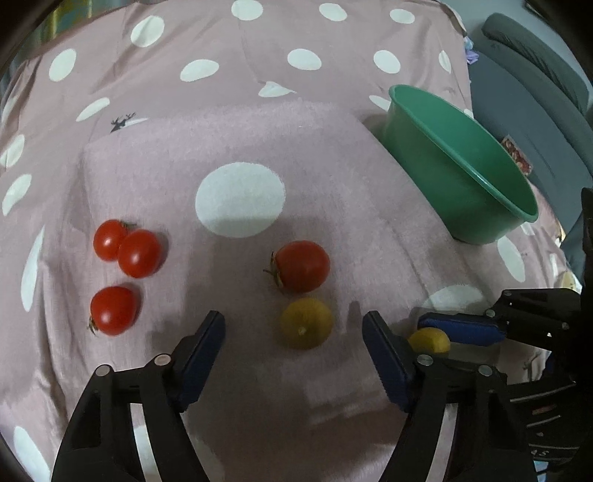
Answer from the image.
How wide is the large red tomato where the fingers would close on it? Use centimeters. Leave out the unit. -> 3.3
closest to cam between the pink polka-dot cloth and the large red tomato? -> large red tomato
